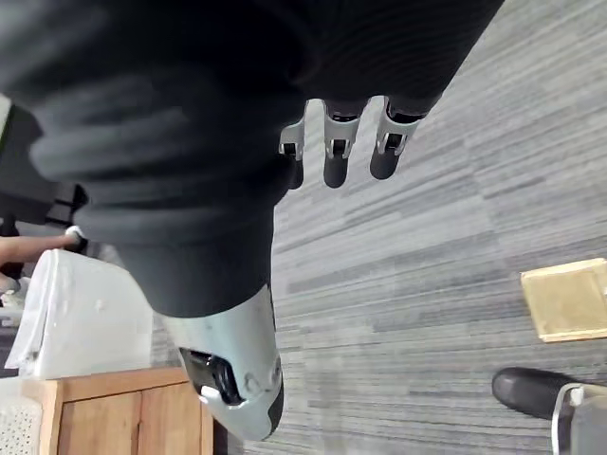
Q: Which is closest to the camera between the spot at (458, 287) and the spot at (33, 76)?
A: the spot at (33, 76)
Q: Report the depth value at the spot at (358, 174). Report lengths in inches.
A: ~29.8 inches
Q: Depth of the spot at (427, 300) from the viewer (inches)?
A: ~23.1 inches
Q: Of the spot at (509, 283) and the spot at (92, 313), which sits deeper in the scene?
A: the spot at (92, 313)
Q: Estimate the camera's range to the spot at (555, 170). Report lengths in inches.
A: ~19.2 inches
